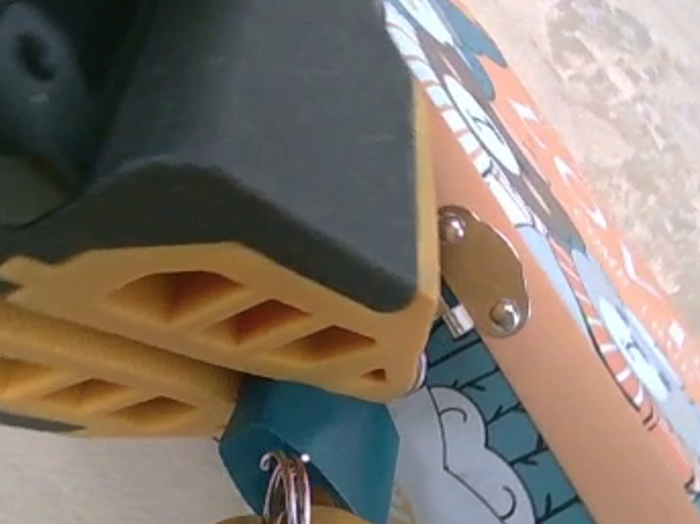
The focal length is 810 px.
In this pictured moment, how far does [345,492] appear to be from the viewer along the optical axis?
0.309ft

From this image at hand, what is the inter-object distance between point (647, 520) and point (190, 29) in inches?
3.71

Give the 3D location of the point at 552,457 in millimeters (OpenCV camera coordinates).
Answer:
(30, 29, 122)

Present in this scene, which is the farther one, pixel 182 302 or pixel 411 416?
pixel 411 416

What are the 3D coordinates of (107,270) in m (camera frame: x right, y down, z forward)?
(-0.020, 0.001, 0.064)

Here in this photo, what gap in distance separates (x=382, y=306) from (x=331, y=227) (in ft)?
0.054

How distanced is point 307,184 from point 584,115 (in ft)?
1.048

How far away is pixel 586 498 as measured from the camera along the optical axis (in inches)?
4.70

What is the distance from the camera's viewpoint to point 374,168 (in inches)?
3.14

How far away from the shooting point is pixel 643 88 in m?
0.390

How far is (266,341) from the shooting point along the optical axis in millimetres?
84

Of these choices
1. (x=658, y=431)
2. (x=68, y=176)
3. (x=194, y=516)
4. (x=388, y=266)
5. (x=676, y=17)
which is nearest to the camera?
(x=68, y=176)

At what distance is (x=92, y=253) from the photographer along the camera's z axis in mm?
62

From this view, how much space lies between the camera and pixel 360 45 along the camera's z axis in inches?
3.48

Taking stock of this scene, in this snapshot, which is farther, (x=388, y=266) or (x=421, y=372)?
(x=421, y=372)

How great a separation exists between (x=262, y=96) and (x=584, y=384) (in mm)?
74

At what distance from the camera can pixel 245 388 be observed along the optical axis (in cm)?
9.9

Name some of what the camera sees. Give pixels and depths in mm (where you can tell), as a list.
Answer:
- small key ring (282, 496)
- padlock (325, 439): 95 mm
